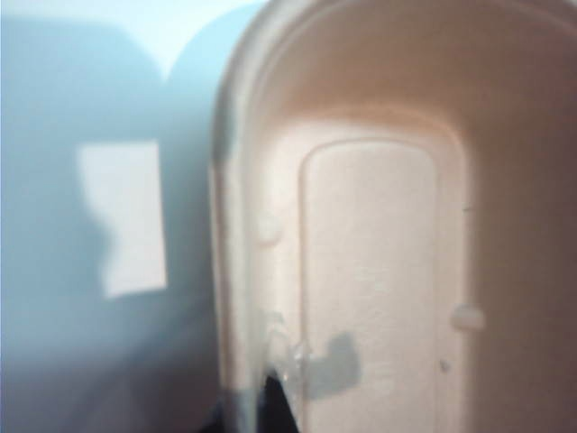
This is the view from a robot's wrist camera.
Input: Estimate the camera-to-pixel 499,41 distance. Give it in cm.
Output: ~10 cm
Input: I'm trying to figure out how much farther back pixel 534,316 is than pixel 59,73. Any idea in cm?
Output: ~2 cm
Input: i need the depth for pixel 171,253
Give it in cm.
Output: ~12 cm
